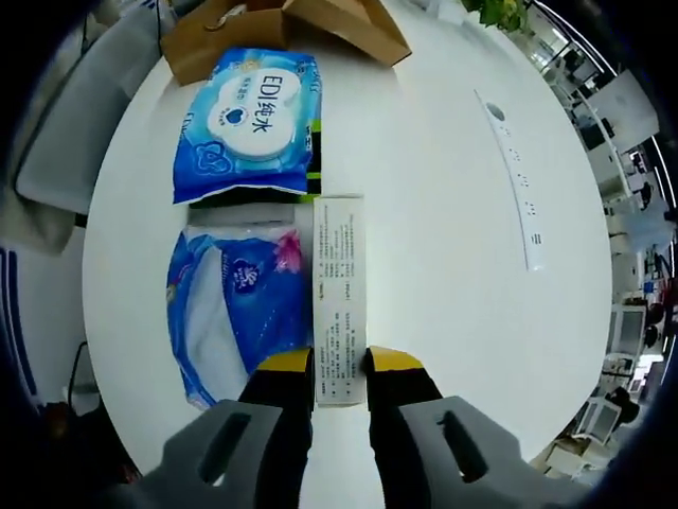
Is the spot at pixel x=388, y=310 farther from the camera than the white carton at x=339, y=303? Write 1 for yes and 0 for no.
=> 1
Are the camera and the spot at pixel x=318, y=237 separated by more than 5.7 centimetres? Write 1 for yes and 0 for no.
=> 1
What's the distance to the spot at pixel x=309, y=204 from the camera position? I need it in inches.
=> 7.2 inches or so.
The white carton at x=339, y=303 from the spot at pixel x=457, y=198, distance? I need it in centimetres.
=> I'd say 16.9 centimetres.
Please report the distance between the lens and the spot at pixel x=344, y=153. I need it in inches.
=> Roughly 7.6 inches from the viewpoint.
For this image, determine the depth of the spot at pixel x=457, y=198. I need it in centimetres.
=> Maybe 20.2 centimetres.
